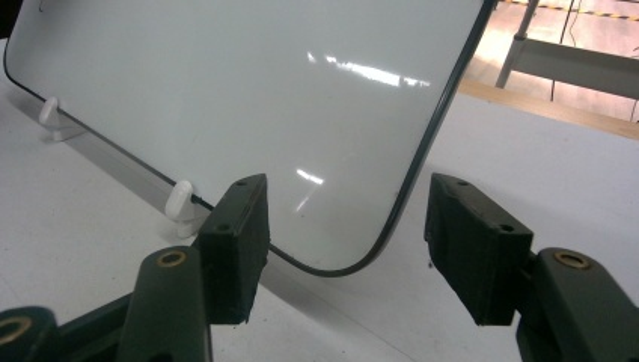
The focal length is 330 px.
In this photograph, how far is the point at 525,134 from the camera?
0.997 ft

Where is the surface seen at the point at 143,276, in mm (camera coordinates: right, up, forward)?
(-33, -18, 61)

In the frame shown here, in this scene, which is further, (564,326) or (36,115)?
(36,115)

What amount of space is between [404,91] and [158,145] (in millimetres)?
153

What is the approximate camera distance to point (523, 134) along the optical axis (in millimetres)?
304

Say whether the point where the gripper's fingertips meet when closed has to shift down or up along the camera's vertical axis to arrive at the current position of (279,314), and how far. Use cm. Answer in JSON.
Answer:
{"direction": "down", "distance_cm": 6.2}

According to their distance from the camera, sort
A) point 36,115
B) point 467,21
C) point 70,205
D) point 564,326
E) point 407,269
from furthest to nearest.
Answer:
point 36,115, point 70,205, point 407,269, point 467,21, point 564,326

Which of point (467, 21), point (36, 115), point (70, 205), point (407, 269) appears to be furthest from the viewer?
point (36, 115)

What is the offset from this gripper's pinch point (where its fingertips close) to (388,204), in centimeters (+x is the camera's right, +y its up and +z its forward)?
(2.2, -0.4, 3.2)

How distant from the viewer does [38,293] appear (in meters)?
0.170

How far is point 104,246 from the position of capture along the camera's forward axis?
0.637 ft

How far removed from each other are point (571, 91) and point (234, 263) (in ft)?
7.742

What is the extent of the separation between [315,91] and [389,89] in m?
0.037

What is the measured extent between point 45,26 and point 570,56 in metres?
1.709

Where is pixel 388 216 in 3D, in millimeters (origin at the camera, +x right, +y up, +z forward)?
(30, -16, 144)

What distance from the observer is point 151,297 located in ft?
0.184

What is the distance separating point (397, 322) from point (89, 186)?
0.226m

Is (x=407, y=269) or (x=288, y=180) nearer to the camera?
(x=288, y=180)

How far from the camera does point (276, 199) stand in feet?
0.549

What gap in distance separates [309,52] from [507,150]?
21.0 cm

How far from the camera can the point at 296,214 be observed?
6.38 inches

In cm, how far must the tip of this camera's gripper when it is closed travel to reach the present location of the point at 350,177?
4.1

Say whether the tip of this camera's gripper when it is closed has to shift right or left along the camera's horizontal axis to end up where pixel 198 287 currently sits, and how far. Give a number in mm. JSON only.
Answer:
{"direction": "left", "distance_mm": 30}

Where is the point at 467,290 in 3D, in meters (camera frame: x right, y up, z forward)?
(0.037, -0.027, 0.081)

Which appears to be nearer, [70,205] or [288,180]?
[288,180]

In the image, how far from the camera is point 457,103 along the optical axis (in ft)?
1.147

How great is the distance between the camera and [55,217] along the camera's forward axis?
0.210m
